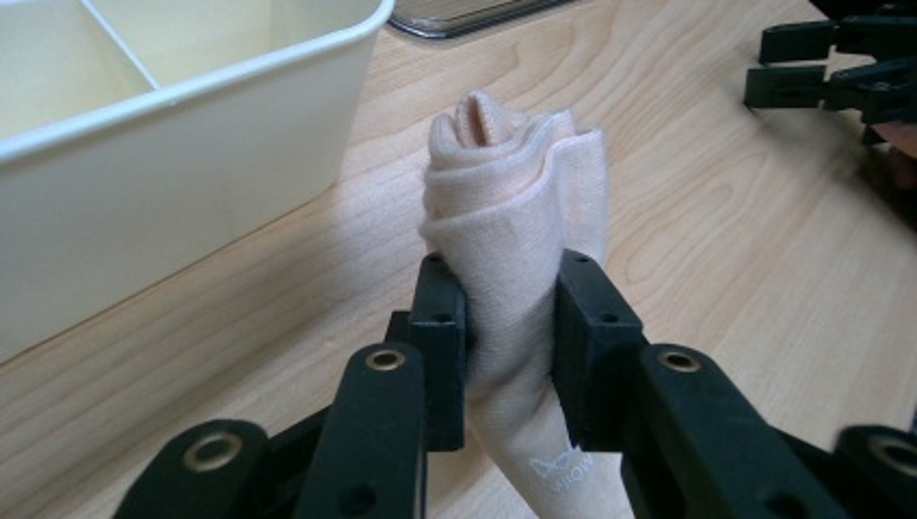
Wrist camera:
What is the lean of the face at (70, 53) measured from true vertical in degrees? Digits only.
0
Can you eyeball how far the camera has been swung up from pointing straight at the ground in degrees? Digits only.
32
